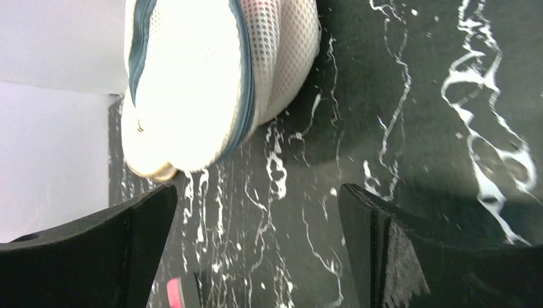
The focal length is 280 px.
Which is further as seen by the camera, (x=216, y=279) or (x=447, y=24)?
(x=216, y=279)

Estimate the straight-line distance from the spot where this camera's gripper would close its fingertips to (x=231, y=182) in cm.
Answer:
16.4

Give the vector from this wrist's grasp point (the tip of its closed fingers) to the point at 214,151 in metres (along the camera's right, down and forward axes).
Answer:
(-0.030, -0.021, 0.035)

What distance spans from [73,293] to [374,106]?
0.187m

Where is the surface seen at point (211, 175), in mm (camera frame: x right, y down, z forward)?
(-73, 22, 338)

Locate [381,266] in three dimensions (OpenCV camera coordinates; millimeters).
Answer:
(38, 38, 95)

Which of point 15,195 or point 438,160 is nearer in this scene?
point 438,160

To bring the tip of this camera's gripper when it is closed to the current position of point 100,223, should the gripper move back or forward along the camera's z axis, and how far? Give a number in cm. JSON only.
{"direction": "back", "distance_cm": 6.2}

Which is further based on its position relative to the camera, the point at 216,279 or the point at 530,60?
the point at 216,279

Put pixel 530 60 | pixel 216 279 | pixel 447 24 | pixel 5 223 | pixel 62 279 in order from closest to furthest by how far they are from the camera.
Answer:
pixel 62 279
pixel 530 60
pixel 447 24
pixel 216 279
pixel 5 223

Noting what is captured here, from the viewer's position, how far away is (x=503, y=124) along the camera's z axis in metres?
0.142

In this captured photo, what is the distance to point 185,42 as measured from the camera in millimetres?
207

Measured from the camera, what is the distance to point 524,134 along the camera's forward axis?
0.449 ft

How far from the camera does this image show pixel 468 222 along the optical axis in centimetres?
15.3

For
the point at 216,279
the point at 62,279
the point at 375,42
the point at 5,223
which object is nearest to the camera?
the point at 62,279

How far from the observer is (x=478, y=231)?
0.490 ft

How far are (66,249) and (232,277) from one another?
262 mm

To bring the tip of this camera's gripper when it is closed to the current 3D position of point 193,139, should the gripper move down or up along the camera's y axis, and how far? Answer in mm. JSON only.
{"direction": "up", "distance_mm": 31}

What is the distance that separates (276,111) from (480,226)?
0.505 feet

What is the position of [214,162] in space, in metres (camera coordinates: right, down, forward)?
(-0.040, 0.004, 0.193)

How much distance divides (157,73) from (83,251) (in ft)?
0.686

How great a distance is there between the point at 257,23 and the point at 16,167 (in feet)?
2.190

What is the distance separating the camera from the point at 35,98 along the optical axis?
0.596 m

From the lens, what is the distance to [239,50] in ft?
0.509

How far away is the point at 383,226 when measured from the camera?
9.4 centimetres

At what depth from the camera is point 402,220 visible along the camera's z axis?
9.1cm

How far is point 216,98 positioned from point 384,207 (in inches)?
4.72
